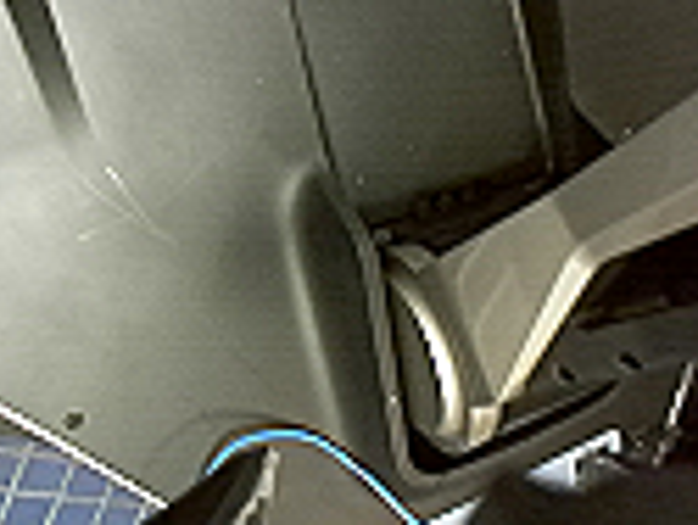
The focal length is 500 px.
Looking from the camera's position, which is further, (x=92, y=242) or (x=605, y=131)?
(x=605, y=131)

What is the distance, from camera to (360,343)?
0.305 m

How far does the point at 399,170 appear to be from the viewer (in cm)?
35.7

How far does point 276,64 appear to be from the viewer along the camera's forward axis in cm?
29.1

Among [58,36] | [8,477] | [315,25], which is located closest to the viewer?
[58,36]

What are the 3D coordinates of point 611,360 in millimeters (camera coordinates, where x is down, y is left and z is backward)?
(38, -102, -195)

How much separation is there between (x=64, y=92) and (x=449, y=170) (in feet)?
0.818

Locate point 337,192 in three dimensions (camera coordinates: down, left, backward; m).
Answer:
(-0.041, 0.007, -0.294)

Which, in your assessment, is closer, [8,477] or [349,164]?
[349,164]

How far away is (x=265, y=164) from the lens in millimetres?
293

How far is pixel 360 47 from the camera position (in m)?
0.344

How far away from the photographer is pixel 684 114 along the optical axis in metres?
0.156

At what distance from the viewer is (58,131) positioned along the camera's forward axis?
9.95 inches

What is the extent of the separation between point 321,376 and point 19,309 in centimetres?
17.2

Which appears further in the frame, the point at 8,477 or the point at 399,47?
the point at 8,477

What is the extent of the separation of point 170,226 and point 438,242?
158mm

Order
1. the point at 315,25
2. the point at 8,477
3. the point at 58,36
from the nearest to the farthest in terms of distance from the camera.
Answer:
1. the point at 58,36
2. the point at 315,25
3. the point at 8,477

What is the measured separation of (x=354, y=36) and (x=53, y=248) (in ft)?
0.758

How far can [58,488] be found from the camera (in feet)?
1.967

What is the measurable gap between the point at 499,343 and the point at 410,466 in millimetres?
146

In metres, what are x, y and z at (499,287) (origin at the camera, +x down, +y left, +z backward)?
(0.011, -0.066, -0.222)

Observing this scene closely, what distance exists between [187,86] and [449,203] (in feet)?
0.640

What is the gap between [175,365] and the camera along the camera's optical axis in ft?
0.940
